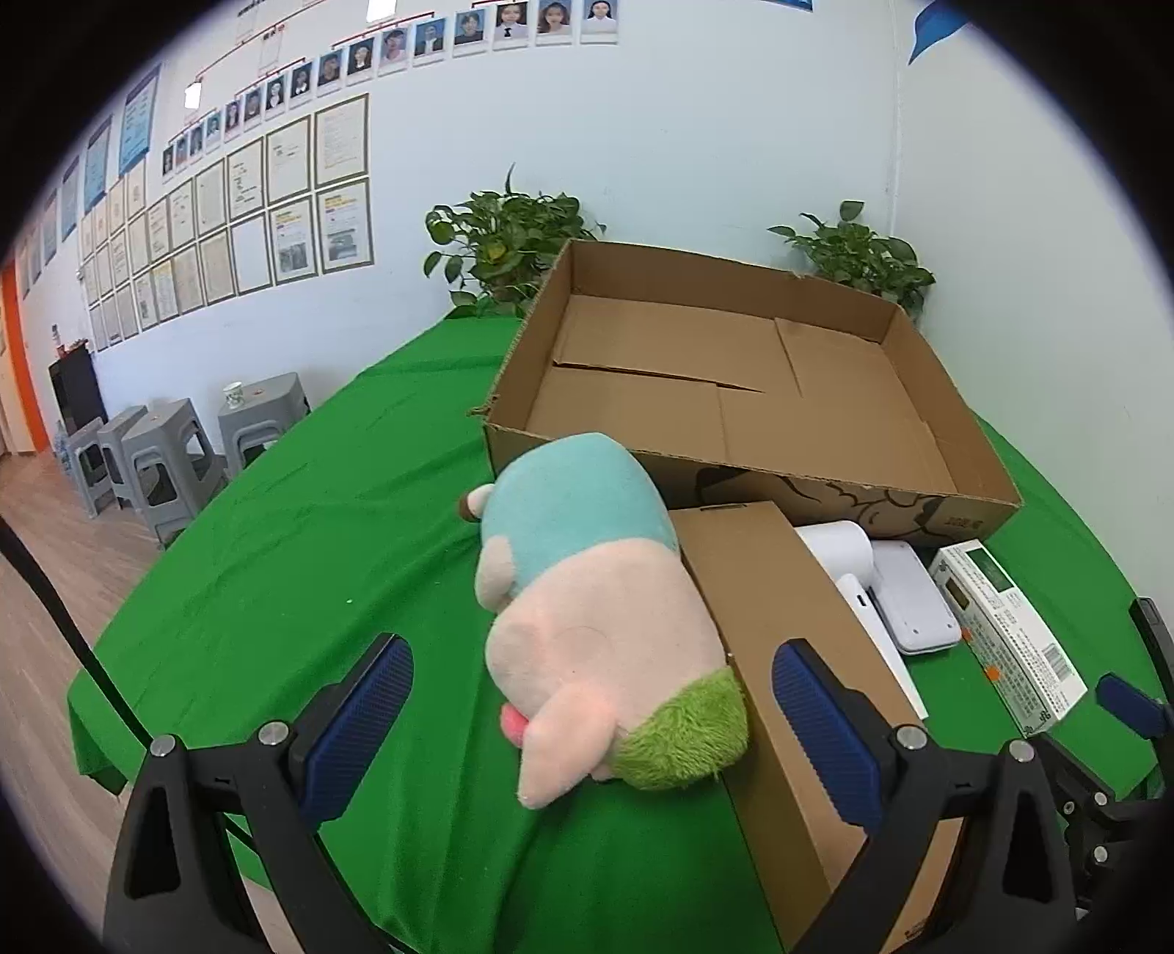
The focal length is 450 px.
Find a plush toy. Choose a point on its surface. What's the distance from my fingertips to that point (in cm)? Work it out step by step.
Where the fingertips would meet: pixel (590, 623), depth: about 13.1 cm
Plush toy: pixel (594, 624), depth: about 15.6 cm
Forward = object depth - fingertip depth = 15.6 - 13.1 = 2.5 cm
Right of the fingertips: about 0.2 cm
Down from the fingertips: about 0.7 cm
Total distance = sqrt(forward^2 + right^2 + down^2) = sqrt(2.5^2 + 0.2^2 + 0.7^2) = 2.6 cm
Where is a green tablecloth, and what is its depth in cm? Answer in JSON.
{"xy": [308, 543], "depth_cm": 29.8}
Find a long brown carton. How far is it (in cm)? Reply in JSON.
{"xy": [761, 594], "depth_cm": 19.0}
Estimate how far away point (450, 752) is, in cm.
18.4
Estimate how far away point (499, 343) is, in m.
0.701
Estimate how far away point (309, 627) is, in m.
0.233
